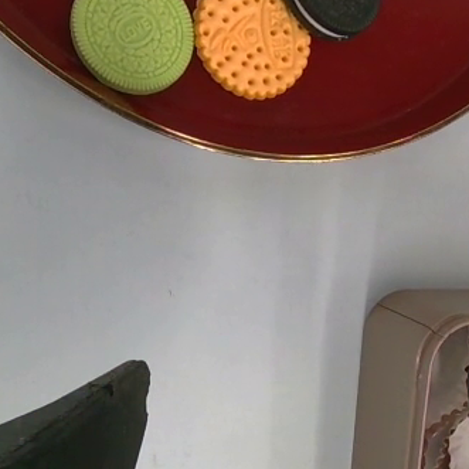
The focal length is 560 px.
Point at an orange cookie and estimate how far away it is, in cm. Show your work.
Location: (250, 40)
Edges: (203, 63), (288, 11)
Apparent span = sqrt((288 - 203)^2 + (63 - 11)^2) = 100 px
Actual span ≈ 4.0 cm
Distance = focal length * actual span / apparent span = 560 * 4.0 / 100 = 22.4 cm
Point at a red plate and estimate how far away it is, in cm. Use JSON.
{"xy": [458, 24], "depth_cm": 25.5}
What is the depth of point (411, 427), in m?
0.234
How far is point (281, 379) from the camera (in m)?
0.267
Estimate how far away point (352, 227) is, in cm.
26.4
